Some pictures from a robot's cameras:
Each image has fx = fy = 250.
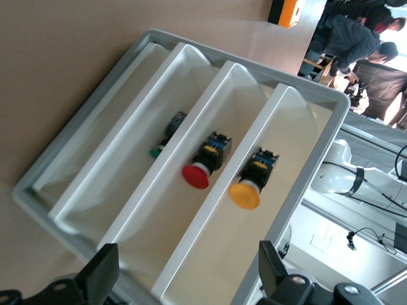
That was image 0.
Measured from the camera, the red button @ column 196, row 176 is 11.7 inches away.
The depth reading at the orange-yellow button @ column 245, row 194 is 10.9 inches.
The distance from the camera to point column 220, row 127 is 12.7 inches.
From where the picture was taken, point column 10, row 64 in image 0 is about 9.4 inches away.
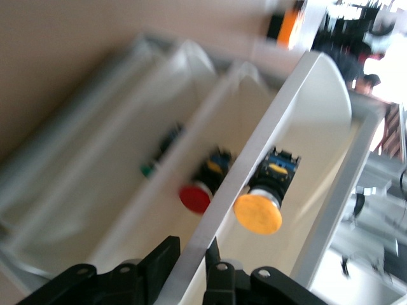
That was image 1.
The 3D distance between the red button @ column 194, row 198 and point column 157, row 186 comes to 2.0 inches.
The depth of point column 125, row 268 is 4.4 inches.
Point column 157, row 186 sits 8.1 inches from the camera.
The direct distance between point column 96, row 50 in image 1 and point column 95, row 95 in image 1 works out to 2.0 inches.
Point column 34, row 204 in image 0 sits 11.1 inches from the camera.
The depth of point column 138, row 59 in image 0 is 13.1 inches.
